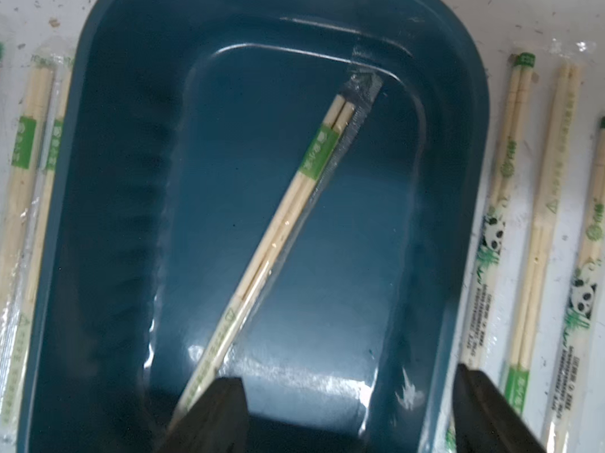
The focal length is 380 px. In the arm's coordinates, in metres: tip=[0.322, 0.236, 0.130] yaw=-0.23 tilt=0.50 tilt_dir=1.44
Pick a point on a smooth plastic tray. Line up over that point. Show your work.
Smooth plastic tray: pixel (222, 39)
Spot straight below the gripper: (354, 291)
Error right in the image ≈ -0.073 m
Error up in the image ≈ 0.127 m
Image right, in the arm's axes = (cos(yaw), sin(yaw)) = (cos(-0.23), sin(-0.23)) = (0.974, -0.228)
Image up, in the arm's axes = (-sin(yaw), cos(yaw)) = (0.228, 0.974)
Move = error right * image right + error up * image up = -0.073 * (0.974, -0.228) + 0.127 * (0.228, 0.974) = (-0.042, 0.140) m
Goal = tip + move = (0.322, 0.236) + (-0.042, 0.140) = (0.280, 0.376) m
Length of the move = sqrt((-0.042)^2 + 0.140^2) = 0.146 m
Lined up already (within 0.02 m)? 0.146 >= 0.02, so no
